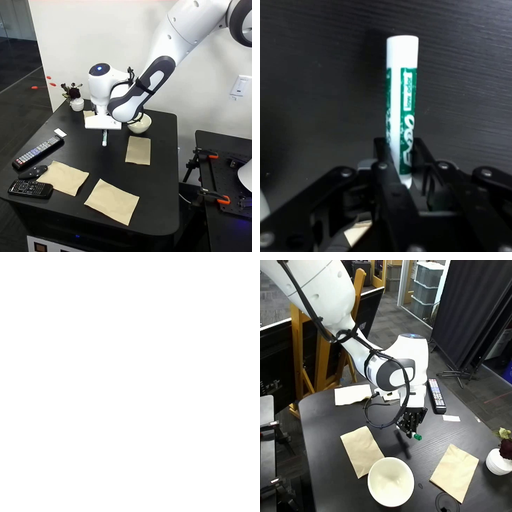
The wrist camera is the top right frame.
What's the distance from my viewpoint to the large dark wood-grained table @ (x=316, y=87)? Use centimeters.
approximately 18.3 centimeters
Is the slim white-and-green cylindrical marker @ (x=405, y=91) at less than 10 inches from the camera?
yep
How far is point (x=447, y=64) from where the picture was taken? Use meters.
approximately 0.184 meters
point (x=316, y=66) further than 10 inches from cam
nope
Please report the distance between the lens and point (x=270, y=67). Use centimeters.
approximately 17.0 centimeters
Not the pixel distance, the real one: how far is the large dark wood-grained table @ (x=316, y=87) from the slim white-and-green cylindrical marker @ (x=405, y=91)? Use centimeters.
approximately 7.0 centimeters
